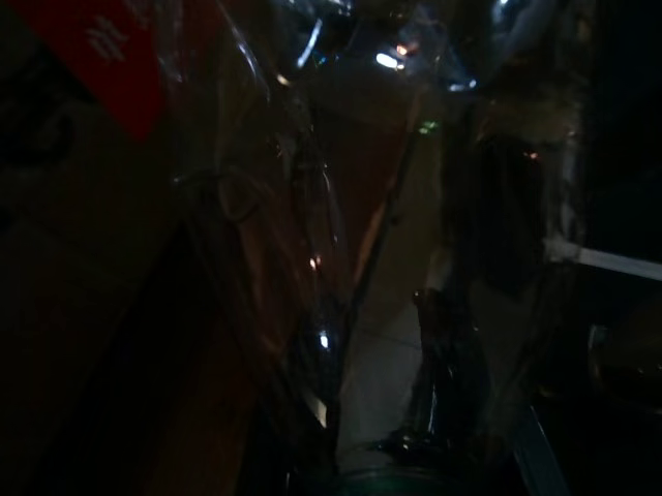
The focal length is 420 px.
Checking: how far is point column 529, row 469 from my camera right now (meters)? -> Approximately 0.066m
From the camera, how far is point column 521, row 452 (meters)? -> Approximately 0.068m
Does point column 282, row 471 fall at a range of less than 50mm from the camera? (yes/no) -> No
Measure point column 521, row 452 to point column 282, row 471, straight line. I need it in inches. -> Approximately 1.6in
